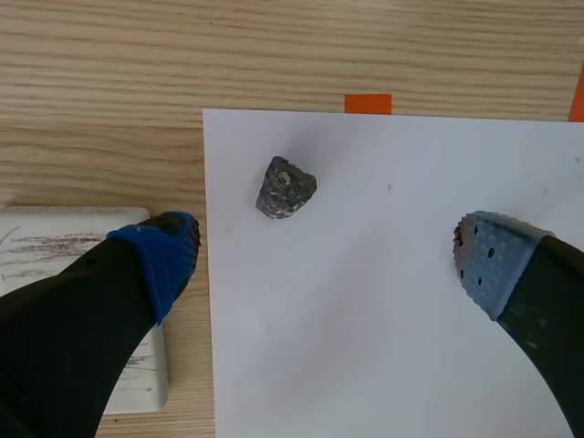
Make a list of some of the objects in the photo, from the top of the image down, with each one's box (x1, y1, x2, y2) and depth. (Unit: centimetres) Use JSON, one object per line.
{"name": "orange tape piece", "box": [345, 94, 391, 115], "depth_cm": 15.0}
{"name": "white paper sheet", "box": [204, 110, 584, 438], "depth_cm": 18.2}
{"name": "dark gray rock", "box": [256, 156, 317, 219], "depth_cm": 13.7}
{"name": "white rectangular block", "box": [0, 207, 168, 413], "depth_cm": 14.1}

